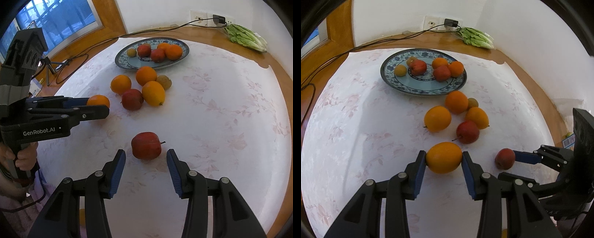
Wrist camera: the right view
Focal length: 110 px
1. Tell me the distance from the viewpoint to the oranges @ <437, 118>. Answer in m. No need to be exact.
around 0.14 meters
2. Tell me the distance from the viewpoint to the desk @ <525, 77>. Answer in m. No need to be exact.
around 0.42 meters
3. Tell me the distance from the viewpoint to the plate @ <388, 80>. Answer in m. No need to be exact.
around 0.17 meters
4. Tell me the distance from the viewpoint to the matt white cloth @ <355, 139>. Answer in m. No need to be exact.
around 0.12 meters
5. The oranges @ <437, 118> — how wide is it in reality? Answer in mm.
around 36 millimeters
